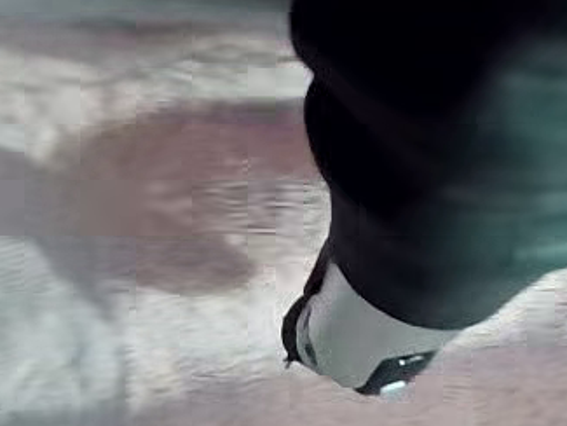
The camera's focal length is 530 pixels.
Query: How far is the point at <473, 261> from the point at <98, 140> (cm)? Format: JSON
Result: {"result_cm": 11.0}
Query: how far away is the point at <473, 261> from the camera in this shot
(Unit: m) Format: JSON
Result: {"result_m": 0.073}
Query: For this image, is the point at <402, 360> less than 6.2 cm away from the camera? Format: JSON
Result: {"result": false}
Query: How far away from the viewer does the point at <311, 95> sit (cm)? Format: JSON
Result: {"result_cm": 8.2}
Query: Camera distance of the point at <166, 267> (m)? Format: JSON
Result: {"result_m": 0.151}
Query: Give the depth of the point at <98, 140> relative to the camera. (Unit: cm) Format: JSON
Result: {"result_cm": 14.6}
